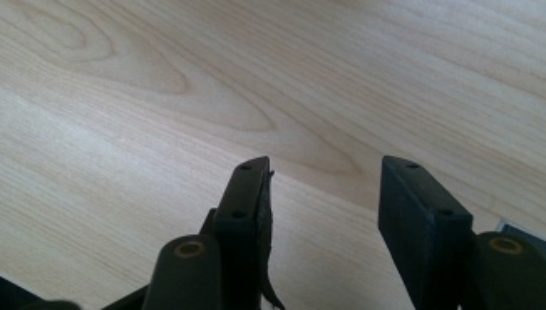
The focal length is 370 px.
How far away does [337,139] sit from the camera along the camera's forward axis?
0.489ft

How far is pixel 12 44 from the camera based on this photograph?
0.169m

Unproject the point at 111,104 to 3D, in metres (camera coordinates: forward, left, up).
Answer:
(0.164, 0.070, 0.022)

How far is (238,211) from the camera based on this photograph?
77 mm

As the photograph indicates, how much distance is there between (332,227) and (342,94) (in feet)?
0.181

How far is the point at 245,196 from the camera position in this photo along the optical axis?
0.273 feet

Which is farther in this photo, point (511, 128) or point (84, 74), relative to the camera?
point (84, 74)

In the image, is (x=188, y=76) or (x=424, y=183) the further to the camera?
(x=188, y=76)

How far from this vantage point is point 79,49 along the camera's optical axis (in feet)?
0.538

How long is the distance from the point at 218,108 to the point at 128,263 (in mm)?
83

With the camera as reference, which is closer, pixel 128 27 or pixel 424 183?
pixel 424 183

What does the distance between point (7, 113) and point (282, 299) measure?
0.150 metres

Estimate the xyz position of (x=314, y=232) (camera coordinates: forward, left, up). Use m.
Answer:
(0.154, -0.018, -0.033)

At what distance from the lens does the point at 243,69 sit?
6.02 inches

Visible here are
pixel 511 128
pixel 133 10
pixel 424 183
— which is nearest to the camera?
pixel 424 183

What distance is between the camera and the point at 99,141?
0.166 metres

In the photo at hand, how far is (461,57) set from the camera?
0.454 ft

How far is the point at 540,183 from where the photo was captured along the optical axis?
0.137 meters

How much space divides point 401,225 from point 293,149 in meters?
0.073

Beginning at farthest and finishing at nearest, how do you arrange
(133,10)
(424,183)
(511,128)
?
(133,10) > (511,128) > (424,183)

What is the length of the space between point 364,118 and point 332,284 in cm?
7.2

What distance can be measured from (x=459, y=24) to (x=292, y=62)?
0.220 ft

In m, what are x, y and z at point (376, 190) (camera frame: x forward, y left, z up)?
(0.148, -0.043, -0.015)
